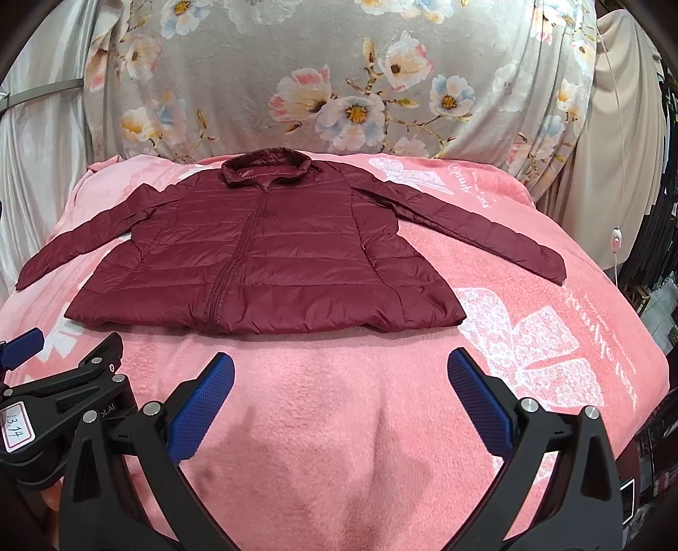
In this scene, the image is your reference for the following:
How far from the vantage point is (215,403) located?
0.282ft

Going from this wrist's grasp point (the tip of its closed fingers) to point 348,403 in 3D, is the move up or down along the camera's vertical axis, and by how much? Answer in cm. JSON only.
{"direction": "down", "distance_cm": 7.3}

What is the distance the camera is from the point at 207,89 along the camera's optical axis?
0.534 metres

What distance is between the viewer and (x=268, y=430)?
17.7 cm

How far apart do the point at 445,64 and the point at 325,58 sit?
361 millimetres

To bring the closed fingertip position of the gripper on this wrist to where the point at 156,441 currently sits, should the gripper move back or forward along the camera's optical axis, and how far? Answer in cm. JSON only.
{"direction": "back", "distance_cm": 8.2}

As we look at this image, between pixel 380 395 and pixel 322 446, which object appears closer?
pixel 322 446

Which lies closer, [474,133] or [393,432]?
[393,432]

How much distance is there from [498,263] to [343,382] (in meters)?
0.349

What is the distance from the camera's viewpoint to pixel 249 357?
0.233 m

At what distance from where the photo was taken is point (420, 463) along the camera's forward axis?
0.158 metres

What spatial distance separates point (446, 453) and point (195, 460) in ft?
0.661

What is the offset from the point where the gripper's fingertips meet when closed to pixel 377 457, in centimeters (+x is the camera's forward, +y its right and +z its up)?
(3.5, 2.9, -10.4)

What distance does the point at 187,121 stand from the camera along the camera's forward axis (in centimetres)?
60.3

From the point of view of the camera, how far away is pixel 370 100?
64.2 centimetres

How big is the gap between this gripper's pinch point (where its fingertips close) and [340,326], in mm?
116

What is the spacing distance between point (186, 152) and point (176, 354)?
766 millimetres

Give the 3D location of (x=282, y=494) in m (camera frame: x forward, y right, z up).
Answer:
(0.135, -0.040, -0.158)

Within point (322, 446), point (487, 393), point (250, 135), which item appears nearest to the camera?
point (487, 393)

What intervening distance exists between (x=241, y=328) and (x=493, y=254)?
42.8 cm

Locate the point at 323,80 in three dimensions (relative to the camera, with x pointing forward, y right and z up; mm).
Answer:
(574, -42, 536)

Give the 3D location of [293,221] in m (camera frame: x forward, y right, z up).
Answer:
(0.418, -0.075, 0.088)

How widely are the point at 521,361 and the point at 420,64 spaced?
78.0cm

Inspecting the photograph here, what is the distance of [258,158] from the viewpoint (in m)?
0.622

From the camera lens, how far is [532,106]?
564 mm

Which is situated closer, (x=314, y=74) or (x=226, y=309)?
(x=226, y=309)

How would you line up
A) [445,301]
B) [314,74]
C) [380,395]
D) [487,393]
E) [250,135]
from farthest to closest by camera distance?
[250,135]
[314,74]
[445,301]
[380,395]
[487,393]
